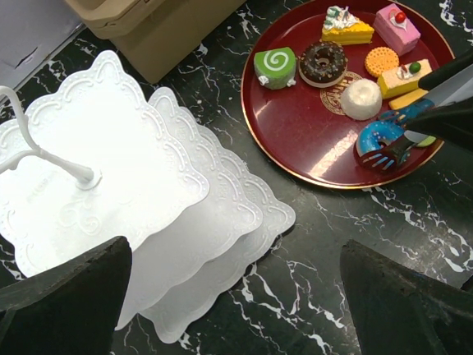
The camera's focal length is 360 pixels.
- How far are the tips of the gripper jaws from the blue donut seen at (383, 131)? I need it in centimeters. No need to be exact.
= 37
